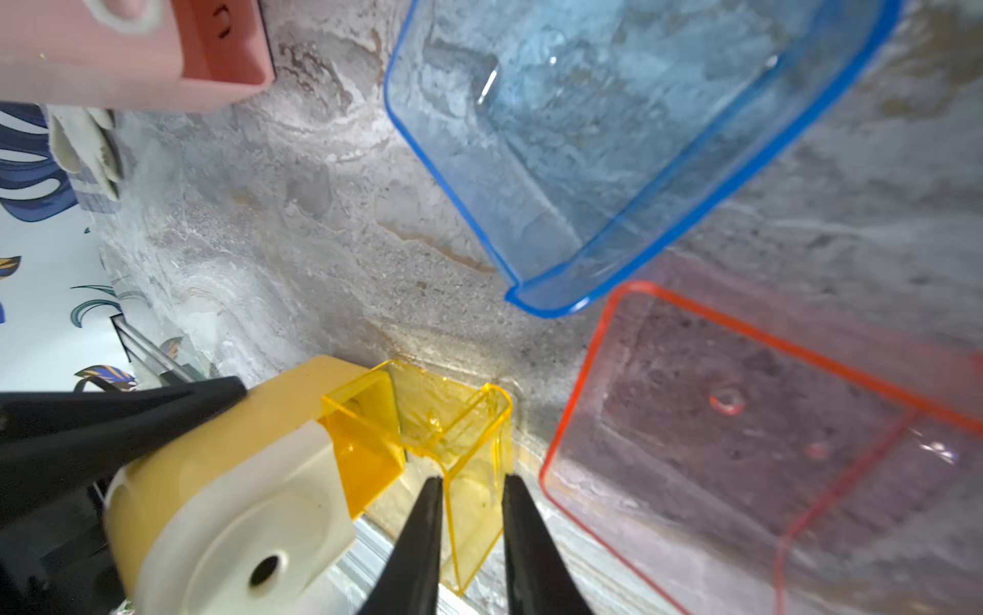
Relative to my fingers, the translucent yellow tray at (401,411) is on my left.
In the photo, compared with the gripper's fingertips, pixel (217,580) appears lower.
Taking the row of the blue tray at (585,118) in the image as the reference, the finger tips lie below it.
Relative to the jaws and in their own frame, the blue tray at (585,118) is 2.3 cm to the right, 8.8 cm up and 2.0 cm forward.
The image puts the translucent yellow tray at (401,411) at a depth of 13.0 cm.
